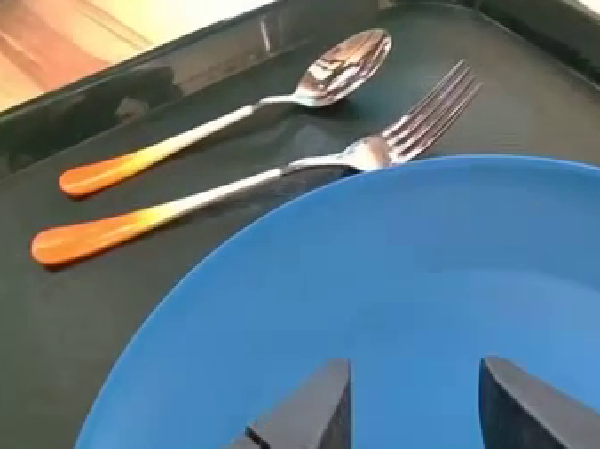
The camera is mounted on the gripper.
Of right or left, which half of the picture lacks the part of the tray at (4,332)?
Right

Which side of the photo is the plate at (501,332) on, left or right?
Right

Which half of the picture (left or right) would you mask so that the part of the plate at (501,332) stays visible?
Left

